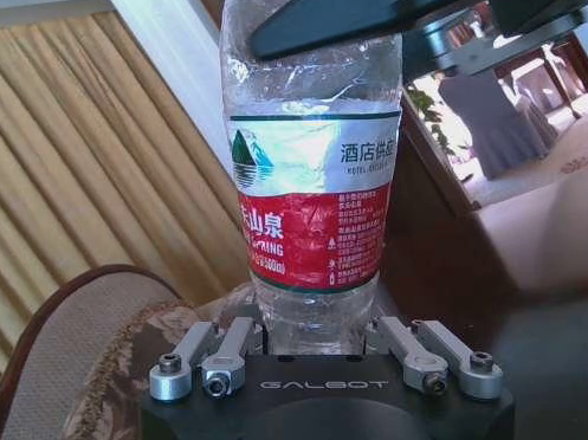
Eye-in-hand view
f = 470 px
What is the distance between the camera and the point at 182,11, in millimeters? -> Around 2095 mm.
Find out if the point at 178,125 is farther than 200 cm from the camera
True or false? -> True.
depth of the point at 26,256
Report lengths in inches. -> Around 80.5 in.
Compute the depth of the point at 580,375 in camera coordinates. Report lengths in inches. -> Around 12.9 in.
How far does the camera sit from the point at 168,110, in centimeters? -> Around 278.4 cm.
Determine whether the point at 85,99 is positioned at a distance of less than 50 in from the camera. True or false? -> False.
